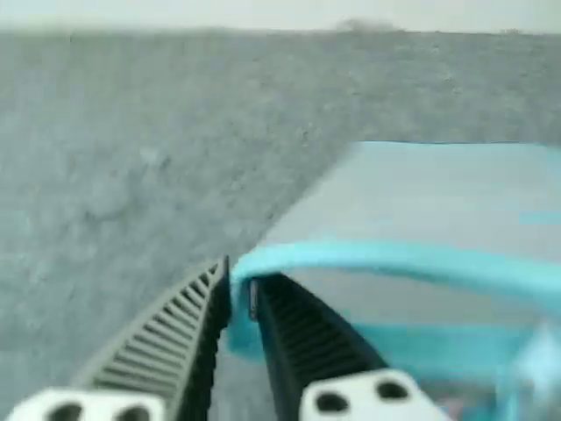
I'd like the distance from the camera to the surface at <133, 374>. I need it in cm. Just the number.
8.0
depth of the surface at <293, 360>
I need it in cm. Just the number.
8.6
Find the distance between the surface at <383, 59> and the camera. I need it in cm. Just the number.
34.4
distance from camera to the surface at <150, 296> (cm)? Just the number.
22.5
